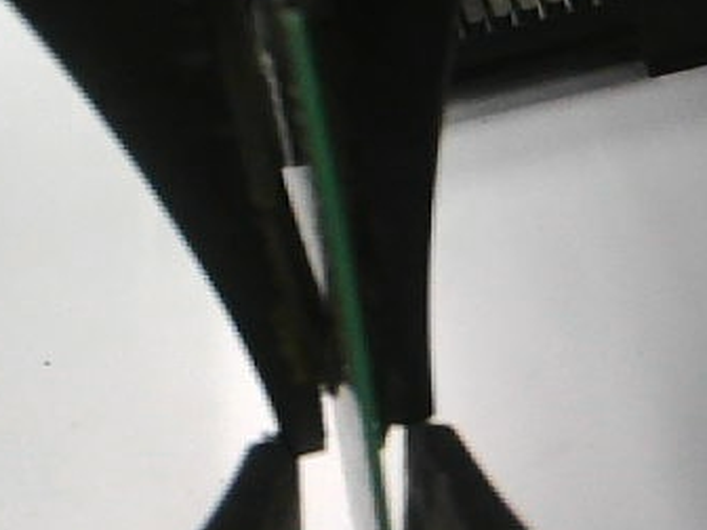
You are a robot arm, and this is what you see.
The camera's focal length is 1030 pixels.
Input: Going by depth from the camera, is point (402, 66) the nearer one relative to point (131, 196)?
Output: Yep
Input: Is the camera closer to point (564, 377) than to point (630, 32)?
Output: Yep
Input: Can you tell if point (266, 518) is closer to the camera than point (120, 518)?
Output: Yep
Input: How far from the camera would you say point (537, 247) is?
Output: Around 333 millimeters
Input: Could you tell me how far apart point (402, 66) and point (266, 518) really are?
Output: Around 43 millimeters
